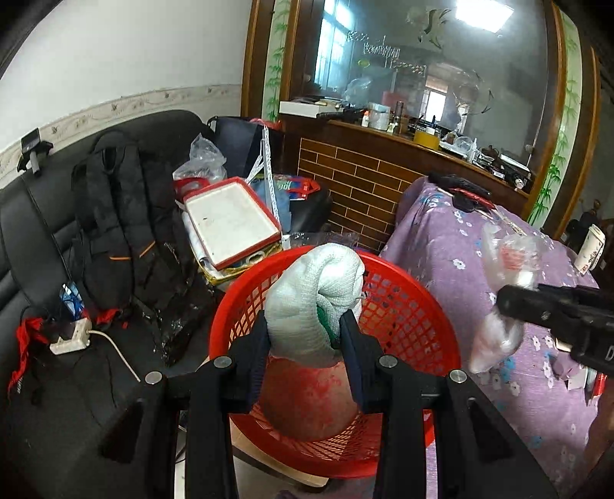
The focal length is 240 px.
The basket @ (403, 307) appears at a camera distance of 23.2 cm.
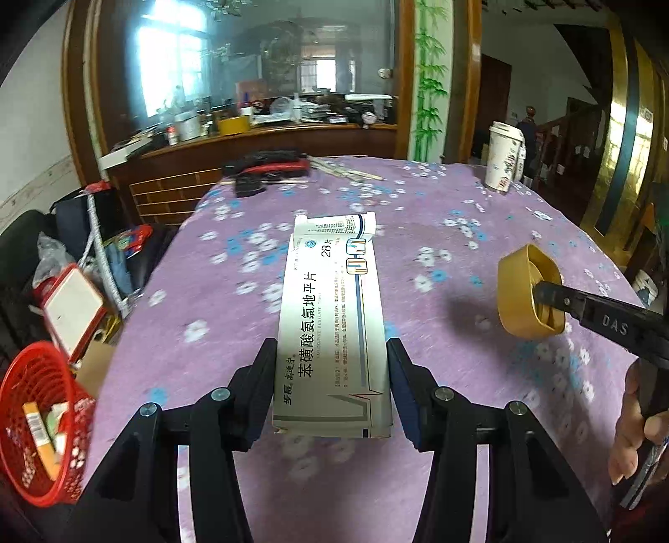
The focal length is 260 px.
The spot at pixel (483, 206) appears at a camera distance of 47.1 cm.
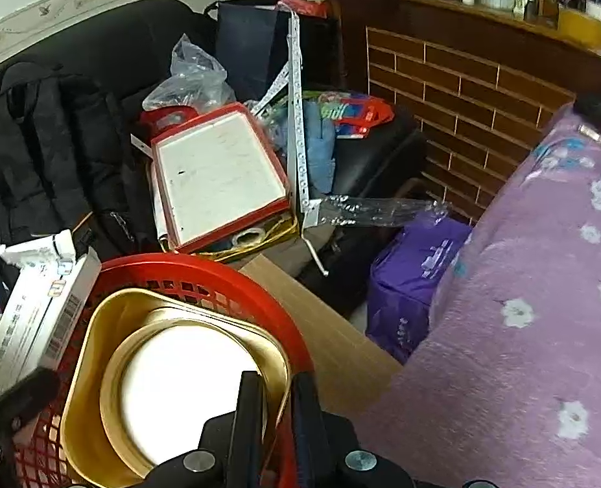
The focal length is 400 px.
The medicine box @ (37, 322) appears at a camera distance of 17.4 cm.
